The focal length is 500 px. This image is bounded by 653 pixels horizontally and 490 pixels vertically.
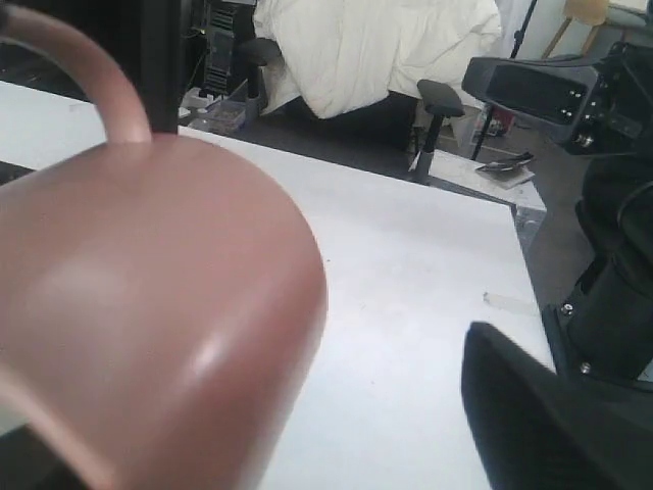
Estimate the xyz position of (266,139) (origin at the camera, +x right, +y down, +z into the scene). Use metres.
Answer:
(-0.176, -0.250, 1.508)

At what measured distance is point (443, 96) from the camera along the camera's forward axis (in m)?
1.30

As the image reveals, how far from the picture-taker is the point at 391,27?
1.43 metres

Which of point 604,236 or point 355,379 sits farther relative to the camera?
point 604,236

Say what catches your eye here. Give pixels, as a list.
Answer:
- mug (153, 307)

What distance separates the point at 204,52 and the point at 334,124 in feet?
3.88

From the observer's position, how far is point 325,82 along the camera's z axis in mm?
1494

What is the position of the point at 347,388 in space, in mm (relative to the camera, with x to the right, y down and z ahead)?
(16, 124, 377)

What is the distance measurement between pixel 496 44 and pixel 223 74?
146.4 cm

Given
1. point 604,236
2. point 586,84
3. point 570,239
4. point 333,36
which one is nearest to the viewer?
point 586,84

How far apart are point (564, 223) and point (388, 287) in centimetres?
177.8

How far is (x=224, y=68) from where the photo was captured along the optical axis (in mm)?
2460

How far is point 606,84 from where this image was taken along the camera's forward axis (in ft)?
0.98

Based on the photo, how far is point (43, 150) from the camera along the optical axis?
0.57 meters

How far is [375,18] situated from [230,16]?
115.6cm

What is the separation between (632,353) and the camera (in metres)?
0.40

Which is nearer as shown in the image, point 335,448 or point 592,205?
point 335,448

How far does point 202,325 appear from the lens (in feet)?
0.27
